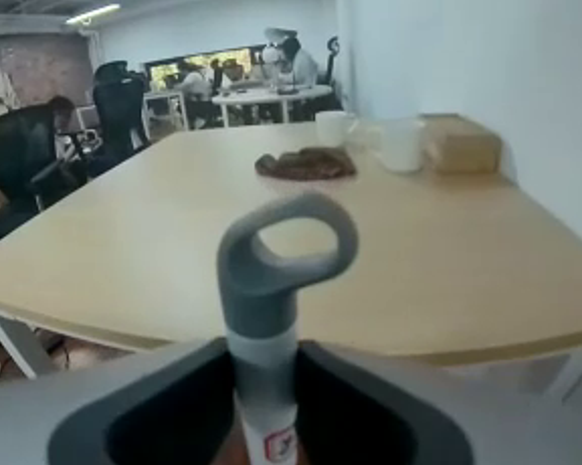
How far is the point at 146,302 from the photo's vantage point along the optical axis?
0.344m

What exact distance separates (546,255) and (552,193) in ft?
0.478

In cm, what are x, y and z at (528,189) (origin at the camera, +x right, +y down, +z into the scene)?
(43.4, -6.5, 48.0)

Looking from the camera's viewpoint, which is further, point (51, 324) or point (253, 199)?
point (253, 199)

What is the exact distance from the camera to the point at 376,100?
188.9 centimetres

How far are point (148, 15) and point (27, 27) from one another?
2.389 meters

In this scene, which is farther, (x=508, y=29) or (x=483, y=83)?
(x=483, y=83)

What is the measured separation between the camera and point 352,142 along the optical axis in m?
0.813

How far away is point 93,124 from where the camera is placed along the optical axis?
15.184ft

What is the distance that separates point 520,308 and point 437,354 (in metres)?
0.113

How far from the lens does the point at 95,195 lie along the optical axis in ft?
2.144

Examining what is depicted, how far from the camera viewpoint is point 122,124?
6.320ft

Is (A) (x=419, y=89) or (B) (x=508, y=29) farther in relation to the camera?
(A) (x=419, y=89)

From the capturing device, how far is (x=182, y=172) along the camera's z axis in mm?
732

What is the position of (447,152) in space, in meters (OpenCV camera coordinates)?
(0.321, -0.154, 0.573)

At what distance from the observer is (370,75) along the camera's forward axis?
2.044 meters

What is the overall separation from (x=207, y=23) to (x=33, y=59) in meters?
3.332

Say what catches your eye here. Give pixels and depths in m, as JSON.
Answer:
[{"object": "broom", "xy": [263, 322], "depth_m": 0.087}]
